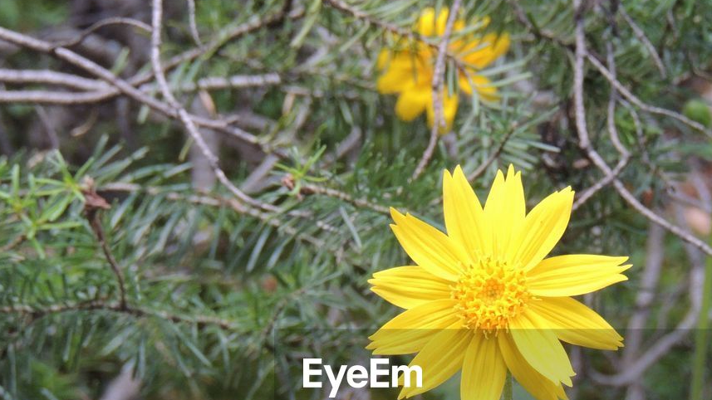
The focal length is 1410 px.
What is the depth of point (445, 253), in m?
0.301
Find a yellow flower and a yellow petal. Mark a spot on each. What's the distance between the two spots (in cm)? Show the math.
Yellow flower: at (493, 296), depth ≈ 29.4 cm
Yellow petal: at (575, 274), depth ≈ 29.6 cm
Difference in the image plane ≈ 1.8 cm
Depth difference = 29.6 - 29.4 = 0.2 cm
Total distance = sqrt(difference in the image plane^2 + depth difference^2) = sqrt(1.8^2 + 0.2^2) = 1.8 cm
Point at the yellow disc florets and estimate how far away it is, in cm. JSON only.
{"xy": [490, 295], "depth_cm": 29.4}
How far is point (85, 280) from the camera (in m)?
0.377
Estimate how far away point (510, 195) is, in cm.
29.8
